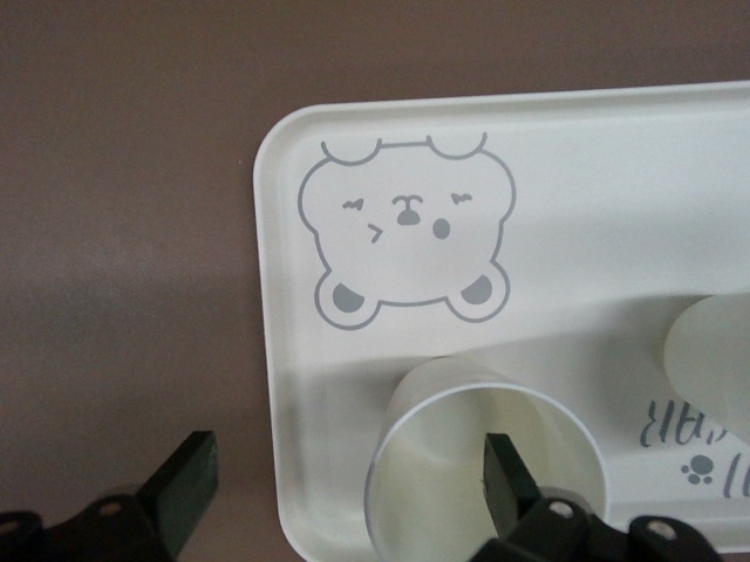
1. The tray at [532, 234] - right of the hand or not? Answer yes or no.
Yes.
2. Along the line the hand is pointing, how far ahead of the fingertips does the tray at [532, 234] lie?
6.1 centimeters.
